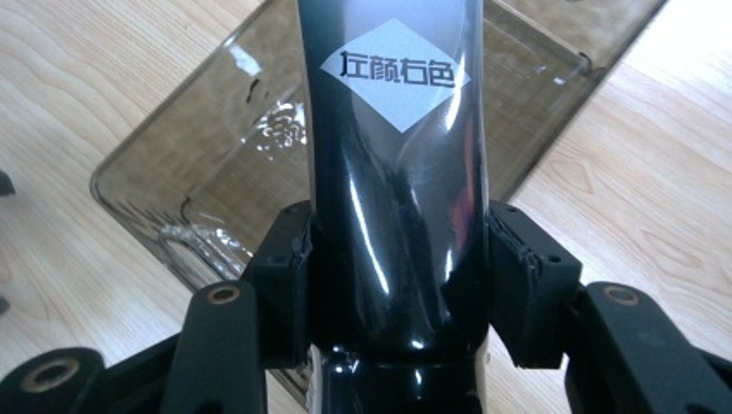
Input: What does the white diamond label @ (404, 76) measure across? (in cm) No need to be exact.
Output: About 2 cm.
